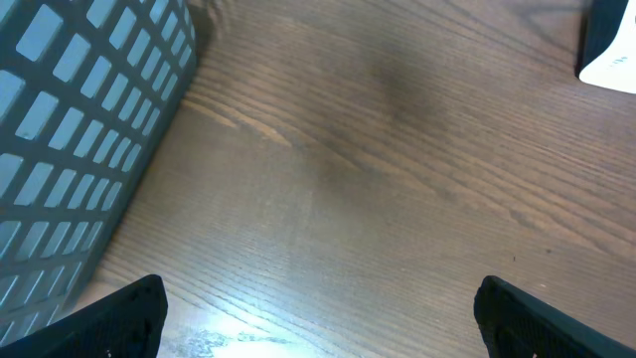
Query: Pick the farther one: point (218, 281) or point (403, 37). Answer in a sentence.
Result: When point (218, 281) and point (403, 37) are compared by camera distance, the farther is point (403, 37).
Query: Pick the farther one: point (106, 111) or point (498, 203). Answer in a sentence.
Result: When point (106, 111) and point (498, 203) are compared by camera distance, the farther is point (498, 203).
Query: Pick the farther one: point (477, 342) or point (36, 83). Answer in a sentence.
Result: When point (477, 342) and point (36, 83) are compared by camera distance, the farther is point (477, 342).
